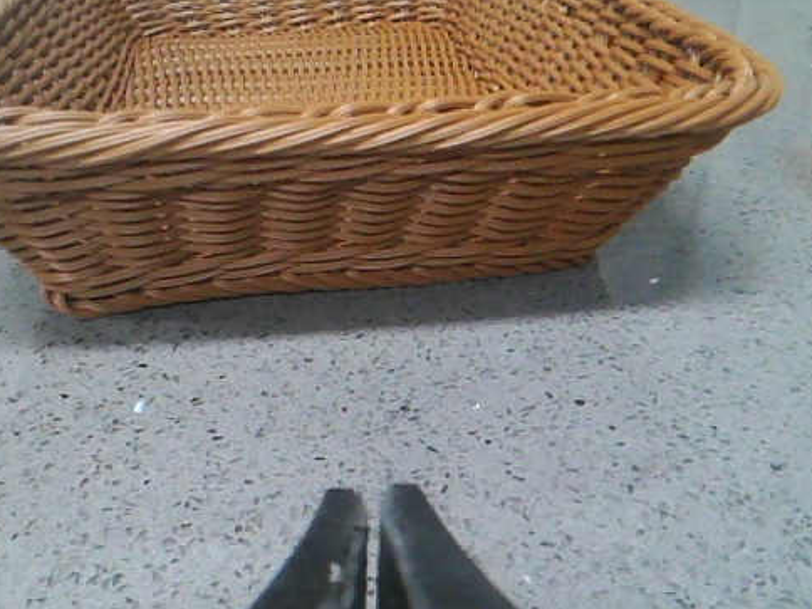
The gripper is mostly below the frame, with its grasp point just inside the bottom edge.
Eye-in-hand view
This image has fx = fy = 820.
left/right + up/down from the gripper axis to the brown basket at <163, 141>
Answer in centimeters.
4.5 cm to the left; 5.0 cm up

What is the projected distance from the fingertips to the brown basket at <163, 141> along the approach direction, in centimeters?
about 9.6 cm

